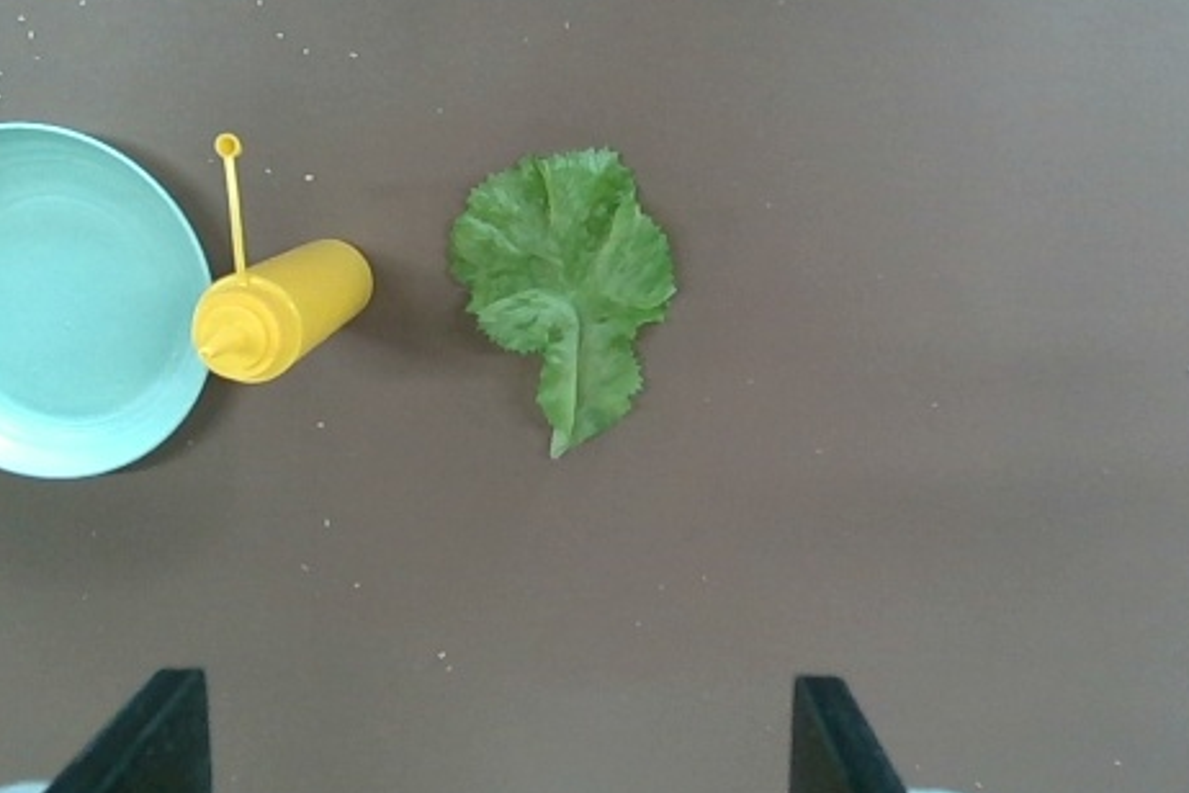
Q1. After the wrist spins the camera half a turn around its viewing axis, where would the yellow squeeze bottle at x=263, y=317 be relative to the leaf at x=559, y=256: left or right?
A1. Right

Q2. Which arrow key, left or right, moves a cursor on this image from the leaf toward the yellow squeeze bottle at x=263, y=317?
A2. Left

